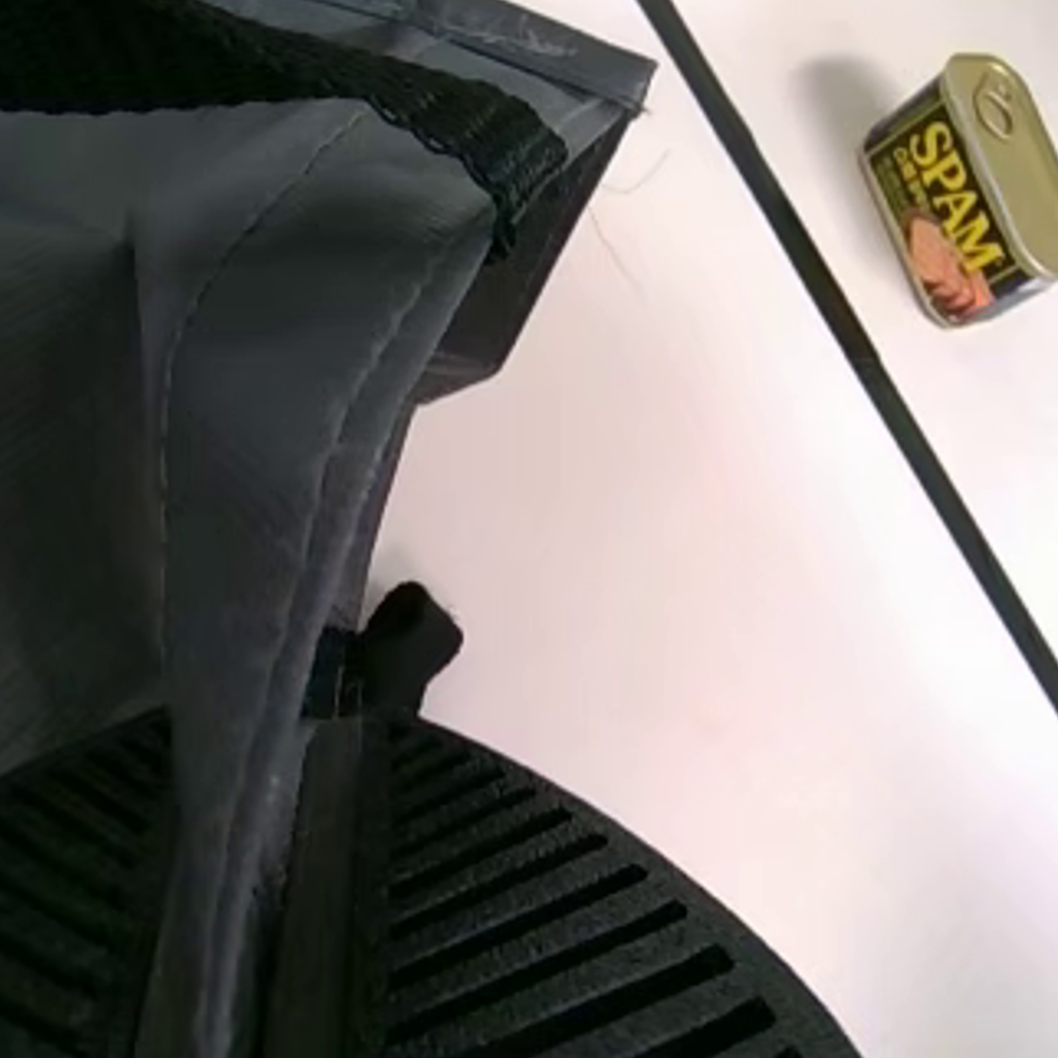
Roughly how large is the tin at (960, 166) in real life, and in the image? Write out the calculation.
Physical size ≈ 8.4 cm
Edges: (925, 86), (1019, 296)
Apparent size = √((1019 - 925)² + (296 - 86)²) = 230 px
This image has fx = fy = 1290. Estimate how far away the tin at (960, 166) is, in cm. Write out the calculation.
Depth = focal length × physical size / apparent size = 1290 × 8.4 / 230 = 47.1 cm
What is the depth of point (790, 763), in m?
0.399
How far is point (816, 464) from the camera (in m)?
0.437
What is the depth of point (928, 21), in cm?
54.6
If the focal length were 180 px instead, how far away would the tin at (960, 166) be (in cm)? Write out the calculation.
Depth = focal length × physical size / apparent size = 180 × 8.4 / 230 = 6.6 cm
